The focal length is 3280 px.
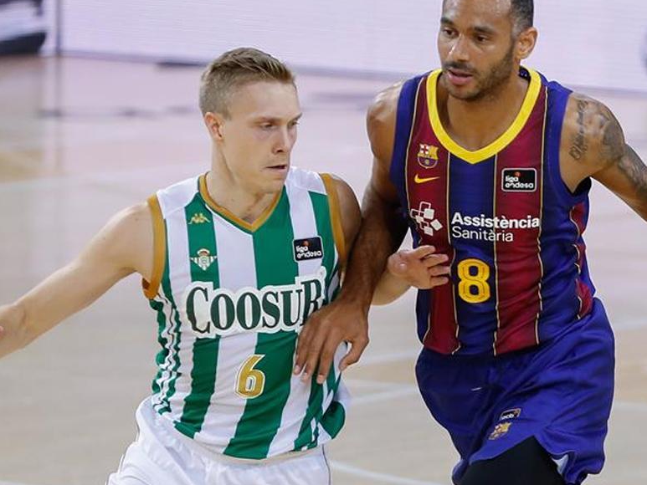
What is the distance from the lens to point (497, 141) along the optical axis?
9812 millimetres

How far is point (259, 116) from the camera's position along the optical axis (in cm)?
889

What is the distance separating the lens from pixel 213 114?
29.8ft

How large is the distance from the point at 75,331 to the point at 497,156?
8.68m

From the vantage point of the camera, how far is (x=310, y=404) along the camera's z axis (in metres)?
9.36

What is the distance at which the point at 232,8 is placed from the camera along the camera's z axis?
42487 millimetres

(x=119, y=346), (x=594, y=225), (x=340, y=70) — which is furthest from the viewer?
(x=340, y=70)

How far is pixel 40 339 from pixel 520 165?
8536mm

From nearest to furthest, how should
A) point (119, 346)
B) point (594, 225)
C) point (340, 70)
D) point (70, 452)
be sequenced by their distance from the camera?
1. point (70, 452)
2. point (119, 346)
3. point (594, 225)
4. point (340, 70)

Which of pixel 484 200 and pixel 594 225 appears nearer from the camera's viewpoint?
pixel 484 200

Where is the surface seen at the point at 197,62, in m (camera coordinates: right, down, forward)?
(-1.66, -2.39, 43.34)

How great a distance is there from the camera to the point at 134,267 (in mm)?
9214

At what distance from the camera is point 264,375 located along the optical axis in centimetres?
922

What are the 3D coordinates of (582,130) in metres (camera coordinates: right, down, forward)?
(0.78, -0.34, 9.82)

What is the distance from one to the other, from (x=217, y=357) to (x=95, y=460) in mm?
4802

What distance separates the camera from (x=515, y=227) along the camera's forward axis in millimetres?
9781

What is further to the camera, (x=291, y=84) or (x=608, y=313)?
(x=608, y=313)

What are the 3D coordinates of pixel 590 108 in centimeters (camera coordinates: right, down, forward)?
(81, -41, 992)

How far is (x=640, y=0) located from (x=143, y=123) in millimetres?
6559

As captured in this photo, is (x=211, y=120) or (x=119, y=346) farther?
(x=119, y=346)

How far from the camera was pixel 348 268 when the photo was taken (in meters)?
9.62

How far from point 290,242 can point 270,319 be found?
0.24 meters

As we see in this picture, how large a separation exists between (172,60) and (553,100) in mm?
33932
